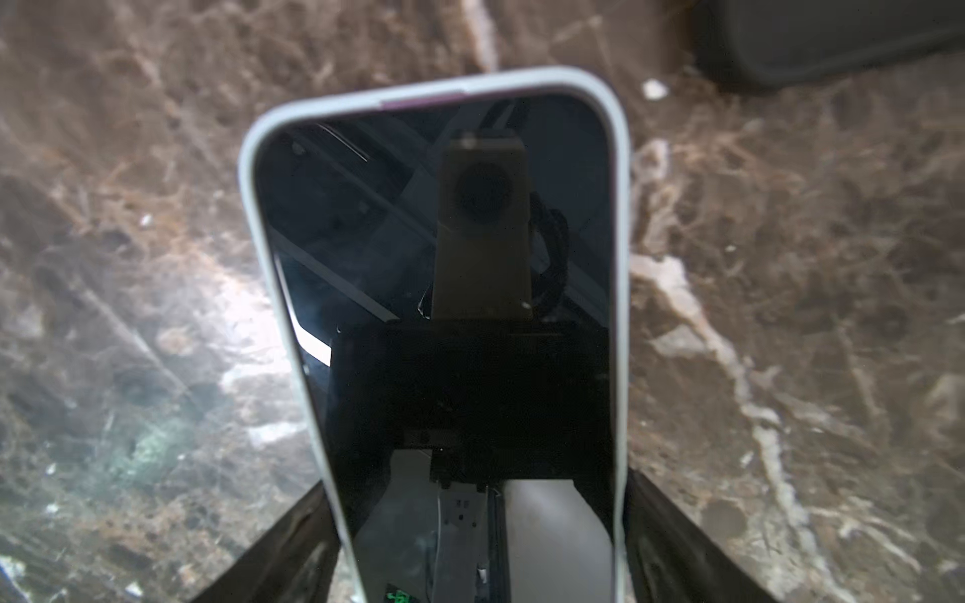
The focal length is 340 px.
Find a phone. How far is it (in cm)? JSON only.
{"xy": [437, 204], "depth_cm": 7.5}
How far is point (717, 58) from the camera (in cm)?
6.6
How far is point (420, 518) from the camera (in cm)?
9.0
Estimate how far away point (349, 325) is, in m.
0.08
